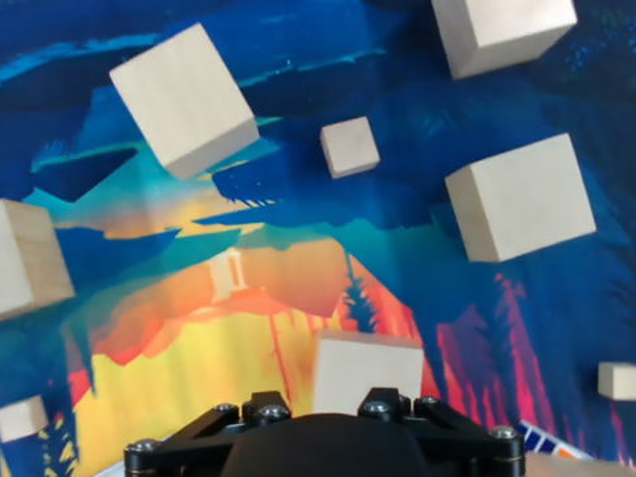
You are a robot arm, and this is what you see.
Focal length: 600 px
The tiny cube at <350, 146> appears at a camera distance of 37.0 cm.
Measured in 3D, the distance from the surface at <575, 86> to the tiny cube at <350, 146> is 16.5 cm.
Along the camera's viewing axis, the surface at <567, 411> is 39.4 cm out.
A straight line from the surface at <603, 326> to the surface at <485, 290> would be 8.3 cm long.
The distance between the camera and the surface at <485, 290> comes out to 39.7 cm.
